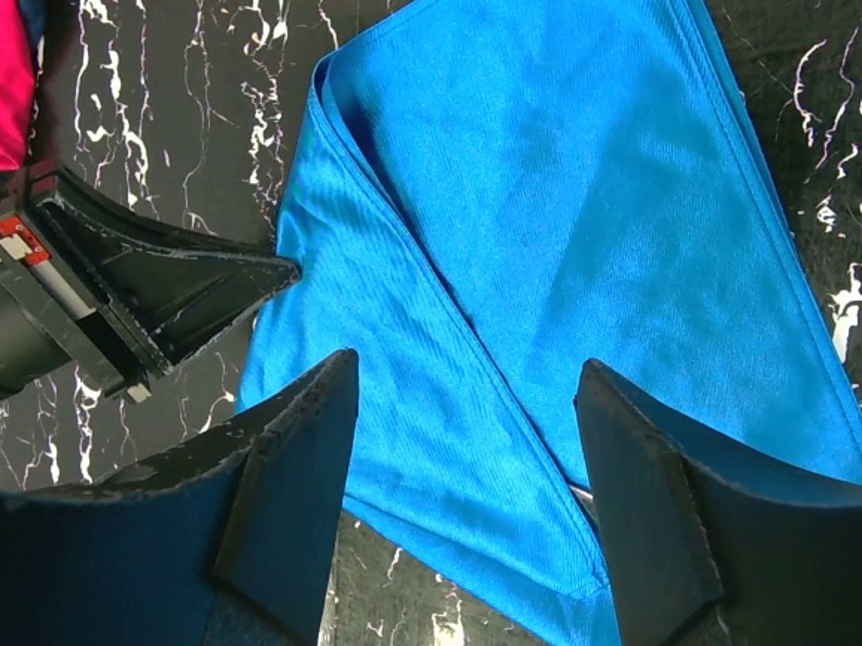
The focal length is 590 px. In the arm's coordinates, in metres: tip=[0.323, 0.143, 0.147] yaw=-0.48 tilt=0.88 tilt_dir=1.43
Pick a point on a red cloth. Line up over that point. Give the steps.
Red cloth: at (9, 73)
Spot straight below the gripper: (569, 320)
Gap right in the image ≈ -0.360 m
Gap up in the image ≈ 0.150 m
Image right, in the arm's axes = (cos(yaw), sin(yaw)) = (cos(-0.48), sin(-0.48)) = (0.887, -0.462)
Image up, in the arm's axes = (-sin(yaw), cos(yaw)) = (0.462, 0.887)
Move = gap right × image right + gap up × image up = -0.360 × (0.887, -0.462) + 0.150 × (0.462, 0.887) = (-0.250, 0.299) m
Goal = tip + move = (0.323, 0.143) + (-0.250, 0.299) = (0.073, 0.442) m
Length of the move = √((-0.250)² + 0.299²) = 0.390 m
Already lined up (within 0.02 m)? 0.390 ≥ 0.02, so no
